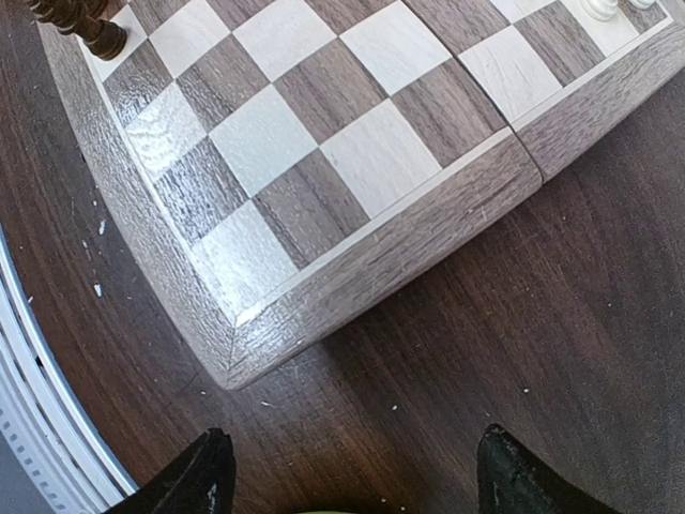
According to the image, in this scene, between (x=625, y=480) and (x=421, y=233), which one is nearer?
(x=421, y=233)

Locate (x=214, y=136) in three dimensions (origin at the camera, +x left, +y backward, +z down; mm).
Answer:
(49, -122, -43)

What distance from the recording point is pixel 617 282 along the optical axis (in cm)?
13.5

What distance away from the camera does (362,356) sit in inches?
5.84

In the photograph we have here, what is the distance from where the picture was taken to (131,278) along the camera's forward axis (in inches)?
6.17

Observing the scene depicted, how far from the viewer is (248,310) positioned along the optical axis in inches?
4.92

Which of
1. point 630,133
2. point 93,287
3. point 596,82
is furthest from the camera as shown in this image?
point 93,287

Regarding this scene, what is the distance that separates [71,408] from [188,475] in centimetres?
17.9

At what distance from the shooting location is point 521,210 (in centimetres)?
13.8

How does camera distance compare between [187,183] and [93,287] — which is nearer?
[187,183]

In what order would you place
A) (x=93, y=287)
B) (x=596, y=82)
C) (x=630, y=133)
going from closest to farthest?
(x=596, y=82), (x=630, y=133), (x=93, y=287)

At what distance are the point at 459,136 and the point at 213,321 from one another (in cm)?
10.9

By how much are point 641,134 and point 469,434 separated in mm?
165

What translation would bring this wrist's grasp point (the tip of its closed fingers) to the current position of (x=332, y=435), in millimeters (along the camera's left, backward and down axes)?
(9, -60, 28)

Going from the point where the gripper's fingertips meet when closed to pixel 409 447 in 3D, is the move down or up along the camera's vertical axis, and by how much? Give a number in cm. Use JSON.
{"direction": "down", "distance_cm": 3.4}

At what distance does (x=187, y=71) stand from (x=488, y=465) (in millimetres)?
168

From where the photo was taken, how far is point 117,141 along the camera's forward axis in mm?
126

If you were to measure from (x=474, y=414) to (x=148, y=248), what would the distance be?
0.508ft

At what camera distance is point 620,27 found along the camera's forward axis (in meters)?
0.103

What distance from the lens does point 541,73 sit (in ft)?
0.356

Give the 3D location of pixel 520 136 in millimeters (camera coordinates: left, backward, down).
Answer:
(-59, -111, -41)

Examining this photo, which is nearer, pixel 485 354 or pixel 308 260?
pixel 308 260

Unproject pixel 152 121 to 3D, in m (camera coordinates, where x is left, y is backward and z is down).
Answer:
(0.078, -0.124, -0.053)

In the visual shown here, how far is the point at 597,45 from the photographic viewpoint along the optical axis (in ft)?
0.344

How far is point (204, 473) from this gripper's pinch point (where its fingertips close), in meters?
0.041

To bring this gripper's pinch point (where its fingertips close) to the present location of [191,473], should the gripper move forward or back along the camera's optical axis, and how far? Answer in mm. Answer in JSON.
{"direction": "back", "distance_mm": 25}

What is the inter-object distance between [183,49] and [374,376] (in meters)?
0.158
